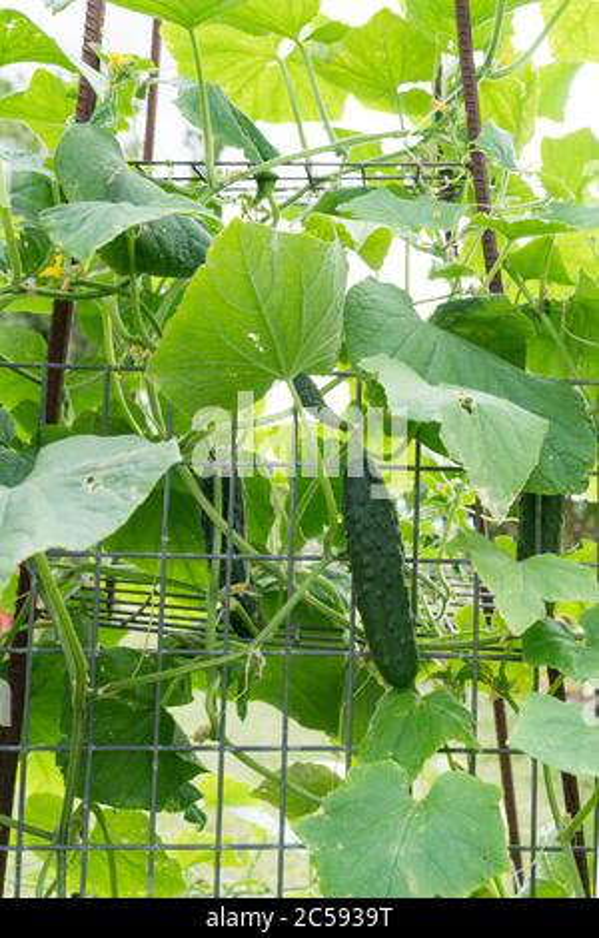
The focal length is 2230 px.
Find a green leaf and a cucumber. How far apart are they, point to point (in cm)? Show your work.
Green leaf: pixel (406, 837), depth: about 172.7 cm
Cucumber: pixel (380, 577), depth: about 184.5 cm
Gap in the image plane: about 19.6 cm
Depth gap = 184.5 - 172.7 = 11.8 cm
Distance = sqrt(gap in the image plane^2 + depth gap^2) = sqrt(19.6^2 + 11.8^2) = 22.9 cm
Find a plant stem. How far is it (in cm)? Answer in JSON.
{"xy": [76, 709], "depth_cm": 189.4}
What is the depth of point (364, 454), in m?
1.886
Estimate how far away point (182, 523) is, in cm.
215.5
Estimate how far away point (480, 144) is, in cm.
195.6
